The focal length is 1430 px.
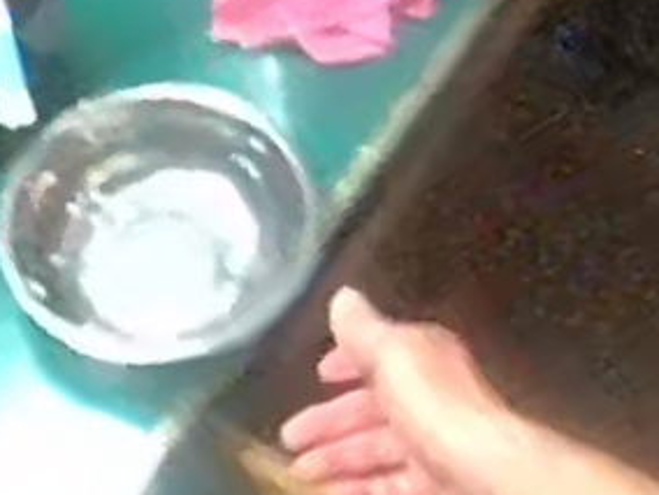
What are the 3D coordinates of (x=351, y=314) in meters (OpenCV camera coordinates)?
(0.010, 0.031, 0.672)

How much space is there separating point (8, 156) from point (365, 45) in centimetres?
22.6

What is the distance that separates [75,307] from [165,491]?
4.48 inches

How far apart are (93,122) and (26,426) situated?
16.7 cm

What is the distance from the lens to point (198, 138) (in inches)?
30.74

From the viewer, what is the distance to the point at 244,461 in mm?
795

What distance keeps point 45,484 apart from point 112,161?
6.96 inches

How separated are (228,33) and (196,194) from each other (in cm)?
14.7

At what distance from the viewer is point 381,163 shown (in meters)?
0.820

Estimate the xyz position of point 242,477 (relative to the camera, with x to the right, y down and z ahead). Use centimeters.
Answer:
(-4.8, 12.7, 79.7)

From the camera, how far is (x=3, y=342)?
0.771 metres

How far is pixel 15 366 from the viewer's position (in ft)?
2.533

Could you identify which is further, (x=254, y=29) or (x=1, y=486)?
(x=254, y=29)

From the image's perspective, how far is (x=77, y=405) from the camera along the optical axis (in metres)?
0.780

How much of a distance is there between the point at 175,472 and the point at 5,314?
126 mm

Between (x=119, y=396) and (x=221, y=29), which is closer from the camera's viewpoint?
(x=119, y=396)

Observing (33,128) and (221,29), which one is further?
(221,29)

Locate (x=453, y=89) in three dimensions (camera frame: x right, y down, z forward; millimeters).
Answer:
(72, -91, 821)

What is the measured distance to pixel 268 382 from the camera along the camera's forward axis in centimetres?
79.2

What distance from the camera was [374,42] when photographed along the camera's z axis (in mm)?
857

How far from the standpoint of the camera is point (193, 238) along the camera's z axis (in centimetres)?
78.2
